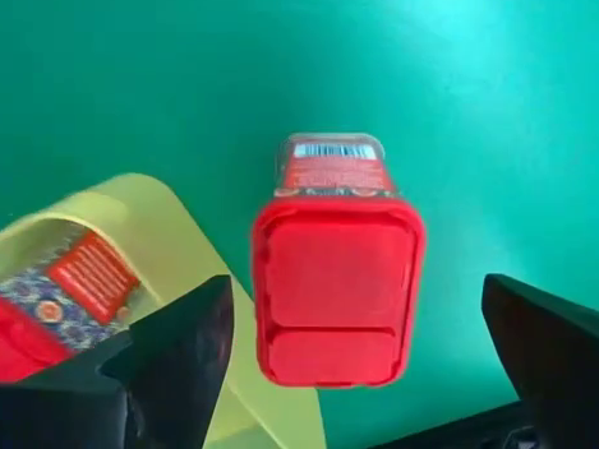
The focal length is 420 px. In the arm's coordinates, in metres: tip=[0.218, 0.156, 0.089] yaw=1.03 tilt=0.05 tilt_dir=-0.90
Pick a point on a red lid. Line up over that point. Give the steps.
Red lid: at (337, 245)
Where the gripper would land: (361, 272)
Offset right in the picture ≈ -0.007 m
Offset up in the picture ≈ 0.009 m
Picture right, in the arm's axes = (cos(yaw), sin(yaw)) = (cos(1.03), sin(1.03)) = (0.515, 0.857)
Picture up, in the arm's axes = (-sin(yaw), cos(yaw)) = (-0.857, 0.515)
Move = offset right × picture right + offset up × picture up = -0.007 × (0.515, 0.857) + 0.009 × (-0.857, 0.515) = (-0.011, -0.001) m
Goal = tip + move = (0.218, 0.156) + (-0.011, -0.001) = (0.207, 0.155) m
Length of the move = √((-0.011)² + (-0.001)²) = 0.011 m
Lined up before the move (within 0.02 m)? 0.011 < 0.02, so yes
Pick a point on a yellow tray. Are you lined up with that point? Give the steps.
Yellow tray: at (130, 208)
Where the gripper would land: (361, 272)
Offset right in the picture ≈ -0.083 m
Offset up in the picture ≈ 0.005 m
Picture right, in the arm's axes = (cos(yaw), sin(yaw)) = (cos(1.03), sin(1.03)) = (0.515, 0.857)
Picture up, in the arm's axes = (-sin(yaw), cos(yaw)) = (-0.857, 0.515)
Move = offset right × picture right + offset up × picture up = -0.083 × (0.515, 0.857) + 0.005 × (-0.857, 0.515) = (-0.047, -0.069) m
Goal = tip + move = (0.218, 0.156) + (-0.047, -0.069) = (0.171, 0.087) m
Length of the move = √((-0.047)² + (-0.069)²) = 0.083 m
Lined up (within 0.02 m)? 0.083 ≥ 0.02, so no
